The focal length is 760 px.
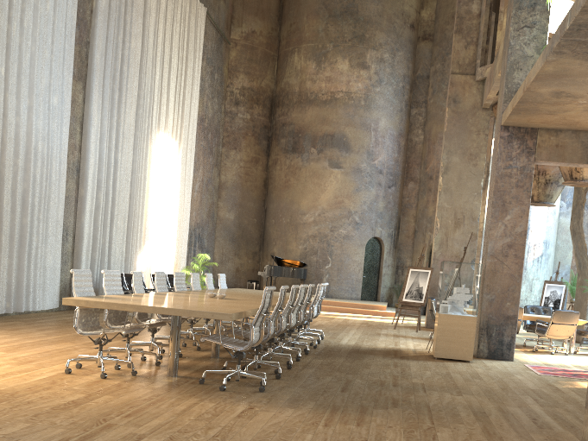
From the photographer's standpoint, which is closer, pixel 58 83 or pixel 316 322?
pixel 58 83

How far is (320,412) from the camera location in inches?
251

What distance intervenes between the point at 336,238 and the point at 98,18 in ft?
41.4

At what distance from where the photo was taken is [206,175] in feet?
83.8

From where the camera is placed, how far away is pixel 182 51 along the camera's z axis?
21.6 metres

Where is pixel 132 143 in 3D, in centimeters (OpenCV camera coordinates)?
(-372, -174, 1809)

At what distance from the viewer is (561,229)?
2727 centimetres

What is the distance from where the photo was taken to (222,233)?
89.5 feet

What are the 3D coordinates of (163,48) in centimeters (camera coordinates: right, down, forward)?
(-327, -426, 2001)

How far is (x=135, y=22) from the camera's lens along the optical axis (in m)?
18.0

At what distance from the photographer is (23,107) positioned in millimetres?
13098

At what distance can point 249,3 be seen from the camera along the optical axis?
1101 inches

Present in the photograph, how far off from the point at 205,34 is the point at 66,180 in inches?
418

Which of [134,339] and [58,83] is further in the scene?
[58,83]

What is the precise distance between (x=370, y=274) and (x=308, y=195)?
3.54m

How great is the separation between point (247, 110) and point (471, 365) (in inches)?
718

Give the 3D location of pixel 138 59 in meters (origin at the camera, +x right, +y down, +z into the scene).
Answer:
(-3.56, -3.64, 18.26)

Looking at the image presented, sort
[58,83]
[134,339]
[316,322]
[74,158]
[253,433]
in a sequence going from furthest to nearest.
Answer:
[316,322] > [74,158] > [58,83] > [134,339] > [253,433]

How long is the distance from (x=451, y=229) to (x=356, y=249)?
7266 mm

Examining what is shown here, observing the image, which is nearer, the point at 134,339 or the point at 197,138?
the point at 134,339

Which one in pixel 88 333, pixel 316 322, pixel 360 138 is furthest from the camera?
pixel 360 138

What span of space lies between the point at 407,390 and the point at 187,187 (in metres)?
15.6

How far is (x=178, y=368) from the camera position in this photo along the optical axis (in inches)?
329
